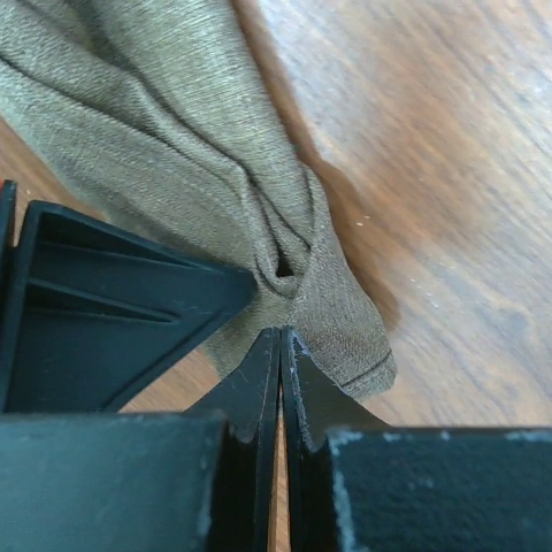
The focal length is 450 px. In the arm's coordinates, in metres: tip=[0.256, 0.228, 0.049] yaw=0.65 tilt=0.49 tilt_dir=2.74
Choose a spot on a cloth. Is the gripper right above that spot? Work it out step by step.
Cloth: at (139, 98)
Spot straight below the gripper: (298, 304)
Error right in the image: about -0.055 m
Error up in the image: about 0.072 m
Image right, in the arm's axes = (cos(yaw), sin(yaw)) = (cos(0.65), sin(0.65)) = (0.796, 0.605)
Image up, in the arm's axes = (-sin(yaw), cos(yaw)) = (-0.605, 0.796)
Move = error right * image right + error up * image up = -0.055 * (0.796, 0.605) + 0.072 * (-0.605, 0.796) = (-0.087, 0.024) m
Goal = tip + move = (0.256, 0.228) + (-0.087, 0.024) = (0.169, 0.252) m
Distance to move = sqrt((-0.087)^2 + 0.024^2) = 0.090 m
Lined up (within 0.02 m)? 0.090 >= 0.02, so no
